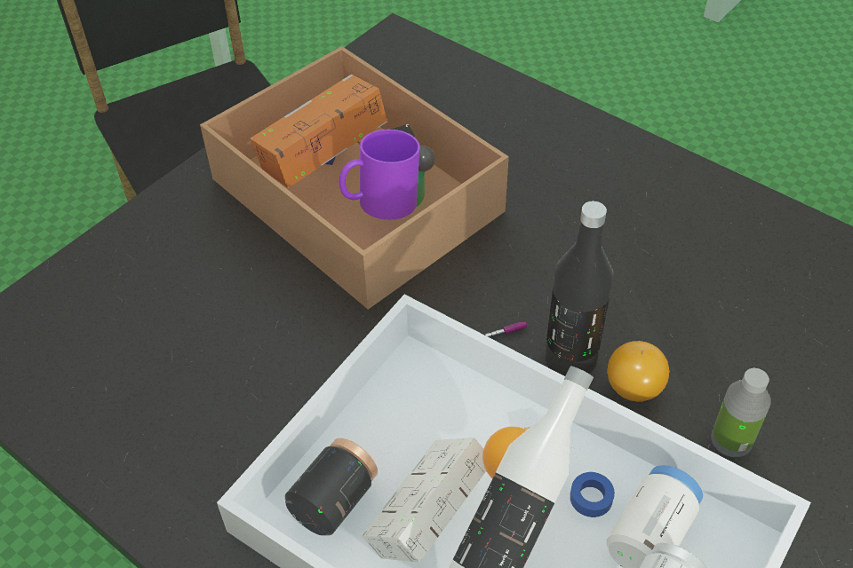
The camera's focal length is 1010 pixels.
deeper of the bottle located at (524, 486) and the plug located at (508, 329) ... the plug
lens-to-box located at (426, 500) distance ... 1.21 m
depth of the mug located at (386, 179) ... 1.51 m
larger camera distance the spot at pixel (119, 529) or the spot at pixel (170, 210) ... the spot at pixel (170, 210)
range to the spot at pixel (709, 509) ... 1.30 m
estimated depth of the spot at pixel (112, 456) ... 1.36 m
